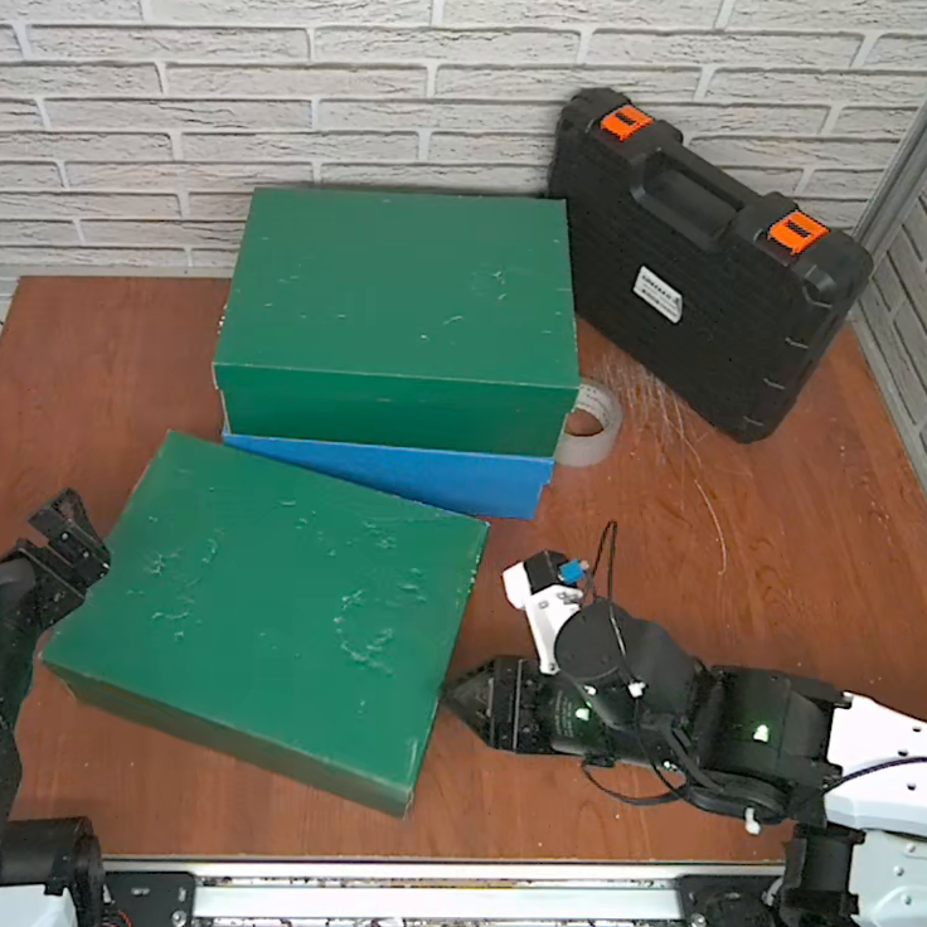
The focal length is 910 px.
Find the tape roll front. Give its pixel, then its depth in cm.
(588, 449), 104.7 cm
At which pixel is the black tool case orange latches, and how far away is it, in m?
(683, 267), 0.992 m
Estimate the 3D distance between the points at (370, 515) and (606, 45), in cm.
58.4
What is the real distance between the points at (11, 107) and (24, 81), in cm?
4.8
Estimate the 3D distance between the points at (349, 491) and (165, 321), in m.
0.411
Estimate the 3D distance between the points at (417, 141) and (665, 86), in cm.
29.5
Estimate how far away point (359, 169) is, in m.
1.145
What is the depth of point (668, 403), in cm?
110.7
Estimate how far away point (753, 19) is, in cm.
99.7
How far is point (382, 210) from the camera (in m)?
0.976
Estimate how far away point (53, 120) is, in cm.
109.8
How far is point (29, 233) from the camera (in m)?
1.230
